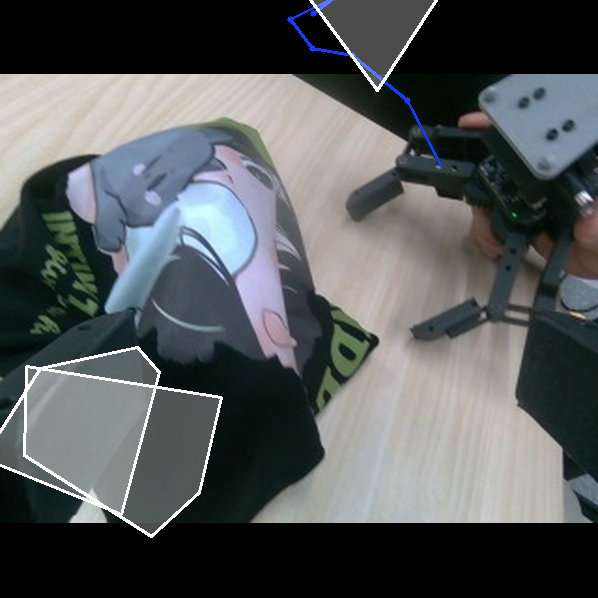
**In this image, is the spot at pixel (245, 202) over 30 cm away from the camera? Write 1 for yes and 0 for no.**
0

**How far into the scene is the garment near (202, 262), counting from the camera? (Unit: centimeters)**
around 12.9 cm

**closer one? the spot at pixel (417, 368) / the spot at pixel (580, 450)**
the spot at pixel (580, 450)

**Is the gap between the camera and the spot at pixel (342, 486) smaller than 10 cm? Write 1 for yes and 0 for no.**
0

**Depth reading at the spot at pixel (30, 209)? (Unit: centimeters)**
around 16.1 cm

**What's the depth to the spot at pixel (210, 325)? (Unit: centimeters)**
around 12.0 cm

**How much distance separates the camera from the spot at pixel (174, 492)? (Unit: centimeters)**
around 13.1 cm

